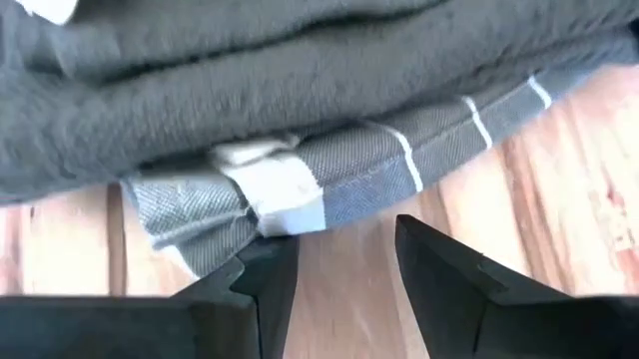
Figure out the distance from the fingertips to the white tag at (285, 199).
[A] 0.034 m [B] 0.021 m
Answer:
[A]
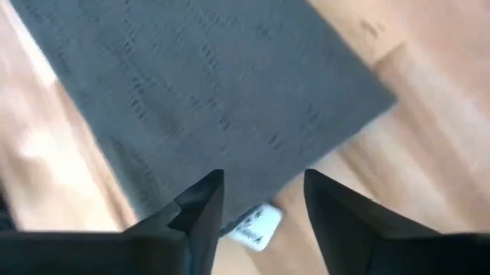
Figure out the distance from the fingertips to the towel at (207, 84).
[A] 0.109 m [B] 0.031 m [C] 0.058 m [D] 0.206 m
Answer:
[A]
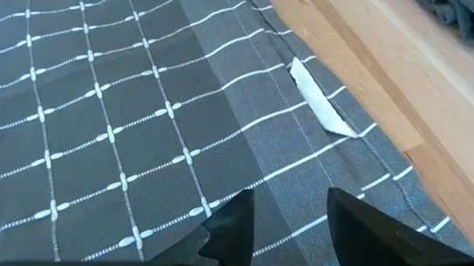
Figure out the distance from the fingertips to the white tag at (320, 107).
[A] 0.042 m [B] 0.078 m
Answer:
[B]
